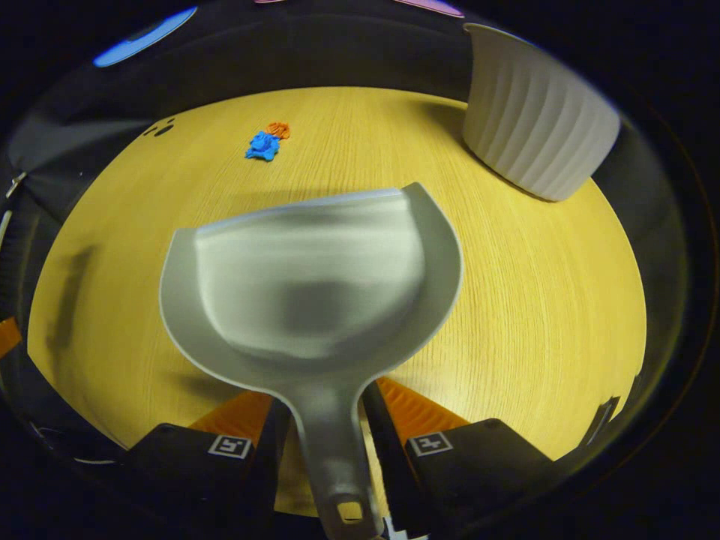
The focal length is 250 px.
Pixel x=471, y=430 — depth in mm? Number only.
67
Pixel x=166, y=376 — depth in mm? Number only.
125
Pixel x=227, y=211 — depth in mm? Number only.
200
